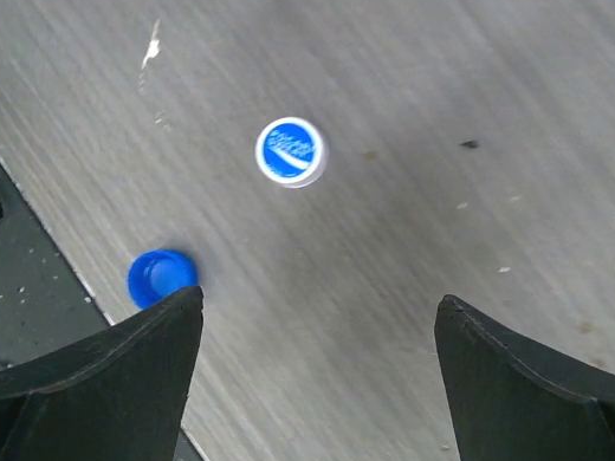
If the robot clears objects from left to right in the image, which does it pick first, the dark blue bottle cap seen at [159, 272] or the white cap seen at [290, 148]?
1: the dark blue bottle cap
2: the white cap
1: the dark blue bottle cap
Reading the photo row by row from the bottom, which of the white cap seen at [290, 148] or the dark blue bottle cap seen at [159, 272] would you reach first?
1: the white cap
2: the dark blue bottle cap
2: the dark blue bottle cap
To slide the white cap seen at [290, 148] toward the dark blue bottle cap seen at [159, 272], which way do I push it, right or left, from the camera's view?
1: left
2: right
1: left
